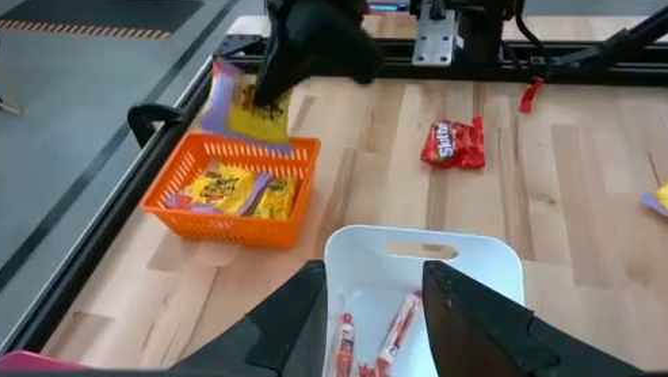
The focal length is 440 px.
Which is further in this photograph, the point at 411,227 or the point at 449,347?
the point at 411,227

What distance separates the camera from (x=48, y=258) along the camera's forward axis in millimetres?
1576

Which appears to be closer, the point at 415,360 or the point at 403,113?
the point at 415,360

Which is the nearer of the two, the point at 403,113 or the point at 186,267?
the point at 186,267

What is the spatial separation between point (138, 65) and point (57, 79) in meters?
0.467

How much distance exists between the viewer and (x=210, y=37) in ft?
8.518

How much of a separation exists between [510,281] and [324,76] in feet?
1.364

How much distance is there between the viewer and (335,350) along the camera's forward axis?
33.7 cm

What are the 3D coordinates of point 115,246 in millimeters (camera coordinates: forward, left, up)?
(453, 227, -60)

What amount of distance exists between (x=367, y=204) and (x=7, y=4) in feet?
13.113

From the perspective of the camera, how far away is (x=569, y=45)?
58.2 cm

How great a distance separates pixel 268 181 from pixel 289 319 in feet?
1.309

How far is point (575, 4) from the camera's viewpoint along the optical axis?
2405mm

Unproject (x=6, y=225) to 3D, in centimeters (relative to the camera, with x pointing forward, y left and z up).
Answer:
(171.7, 129.5, -14.7)

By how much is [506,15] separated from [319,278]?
521mm

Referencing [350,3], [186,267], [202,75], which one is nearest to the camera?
[350,3]

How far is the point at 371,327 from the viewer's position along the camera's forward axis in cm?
35.7

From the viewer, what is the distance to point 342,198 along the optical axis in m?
0.466

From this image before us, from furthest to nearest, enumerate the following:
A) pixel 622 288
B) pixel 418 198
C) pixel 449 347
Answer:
1. pixel 418 198
2. pixel 622 288
3. pixel 449 347

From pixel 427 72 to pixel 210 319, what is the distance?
0.413 meters

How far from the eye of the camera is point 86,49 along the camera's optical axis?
2.667m

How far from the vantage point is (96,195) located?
1775 millimetres

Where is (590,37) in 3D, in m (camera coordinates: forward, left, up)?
(0.613, -0.358, 0.211)
